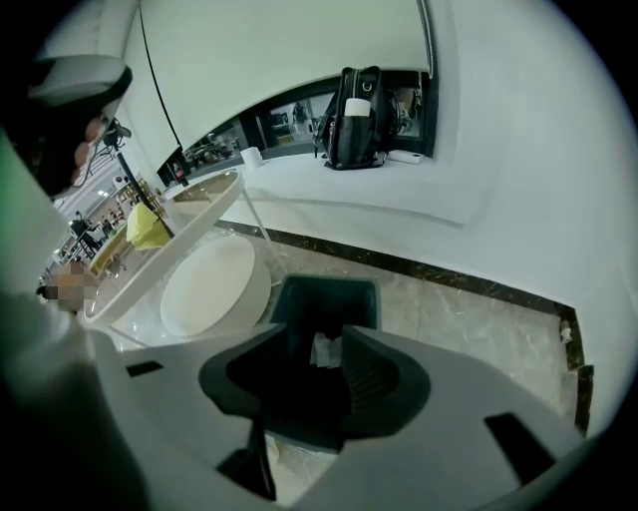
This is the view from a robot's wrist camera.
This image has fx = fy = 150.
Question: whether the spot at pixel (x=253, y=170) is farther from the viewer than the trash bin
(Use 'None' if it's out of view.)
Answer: yes

